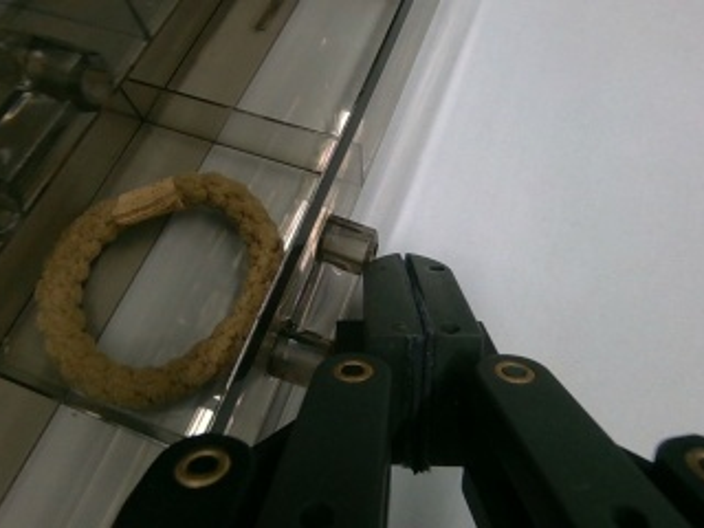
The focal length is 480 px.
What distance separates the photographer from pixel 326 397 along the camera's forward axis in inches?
2.46

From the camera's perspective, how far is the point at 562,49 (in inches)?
5.71

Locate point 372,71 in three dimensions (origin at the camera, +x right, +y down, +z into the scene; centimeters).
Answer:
(0.6, -5.8, 14.4)

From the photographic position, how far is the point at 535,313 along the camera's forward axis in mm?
116

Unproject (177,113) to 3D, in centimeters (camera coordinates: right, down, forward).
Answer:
(-5.1, -4.4, 14.0)

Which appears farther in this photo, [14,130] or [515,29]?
[515,29]

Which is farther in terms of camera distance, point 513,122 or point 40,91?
point 513,122

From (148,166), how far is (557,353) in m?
0.118

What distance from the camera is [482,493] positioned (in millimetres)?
68

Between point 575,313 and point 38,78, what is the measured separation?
0.390 ft

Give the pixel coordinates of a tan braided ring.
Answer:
(71, 331)

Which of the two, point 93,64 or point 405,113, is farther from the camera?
point 405,113

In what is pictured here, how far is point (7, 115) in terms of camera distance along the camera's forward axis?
0.242 feet

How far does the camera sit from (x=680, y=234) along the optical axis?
0.400ft

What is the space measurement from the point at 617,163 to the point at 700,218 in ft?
0.083

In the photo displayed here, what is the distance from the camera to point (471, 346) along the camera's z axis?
0.074m

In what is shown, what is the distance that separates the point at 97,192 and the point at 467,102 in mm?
107

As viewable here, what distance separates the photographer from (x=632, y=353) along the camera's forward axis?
11.2cm
